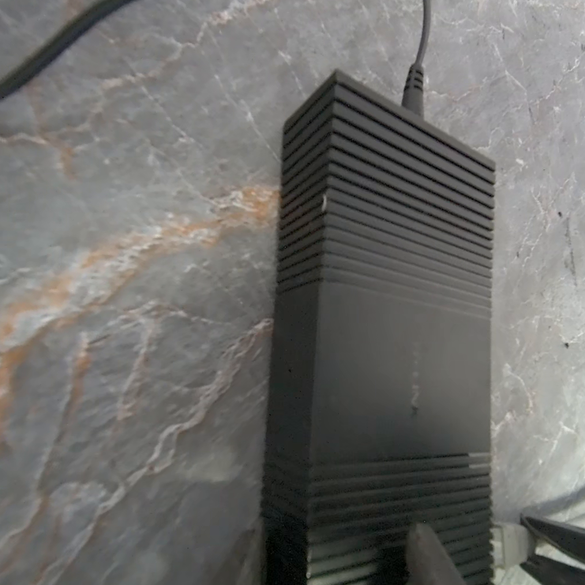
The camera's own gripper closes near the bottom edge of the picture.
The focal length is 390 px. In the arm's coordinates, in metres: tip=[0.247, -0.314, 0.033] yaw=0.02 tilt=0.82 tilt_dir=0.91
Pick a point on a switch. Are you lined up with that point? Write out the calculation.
Switch: pixel (385, 350)
Where the gripper would land if lowered vertically: (324, 557)
Offset right in the image ≈ 0.012 m
Offset up in the image ≈ 0.046 m
Image right, in the arm's axes = (cos(yaw), sin(yaw)) = (cos(0.02), sin(0.02)) = (1.000, 0.020)
Image up, in the arm's axes = (-sin(yaw), cos(yaw)) = (-0.020, 1.000)
Move = offset right × image right + offset up × image up = 0.012 × (1.000, 0.020) + 0.046 × (-0.020, 1.000) = (0.011, 0.046) m
New position = tip + move = (0.247, -0.314) + (0.011, 0.046) = (0.258, -0.268) m
Distance to move = √(0.011² + 0.046²) = 0.047 m
Lined up (within 0.02 m)? 0.047 ≥ 0.02, so no
